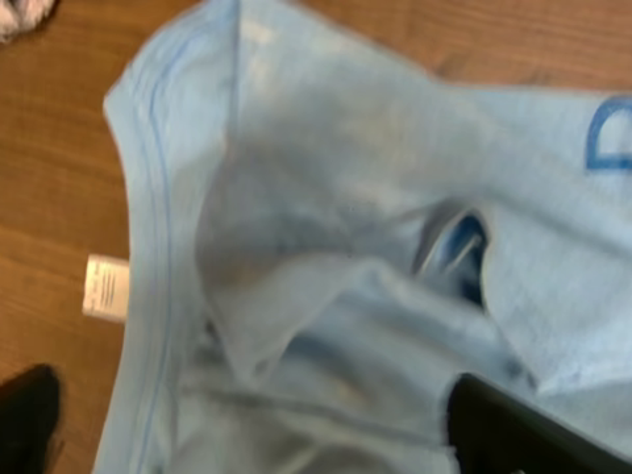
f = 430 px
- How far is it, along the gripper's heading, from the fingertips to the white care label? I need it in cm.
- ~10.1 centimetres
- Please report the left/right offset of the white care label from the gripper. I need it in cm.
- 6.9 centimetres to the left
